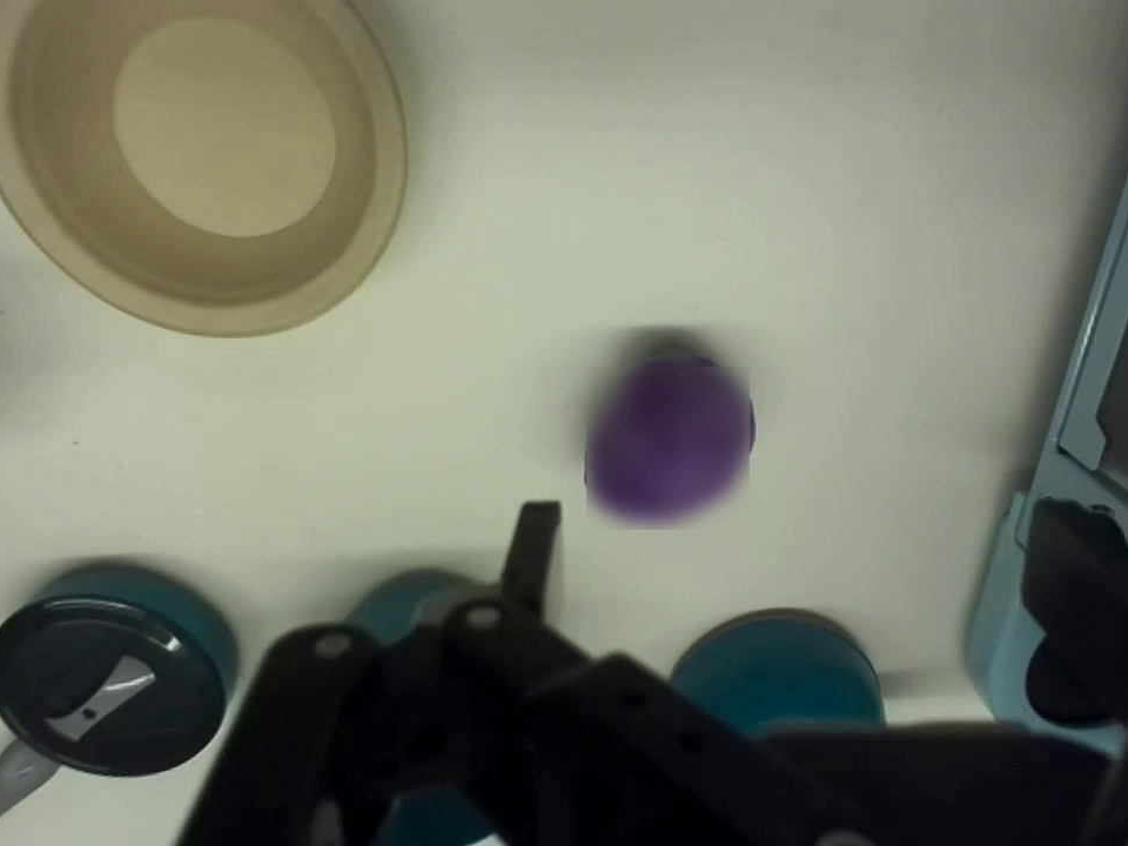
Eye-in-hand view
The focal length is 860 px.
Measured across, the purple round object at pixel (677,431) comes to 0.067 m.
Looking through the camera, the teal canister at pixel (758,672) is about 0.459 m away.
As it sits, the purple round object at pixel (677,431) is 0.072 m tall.
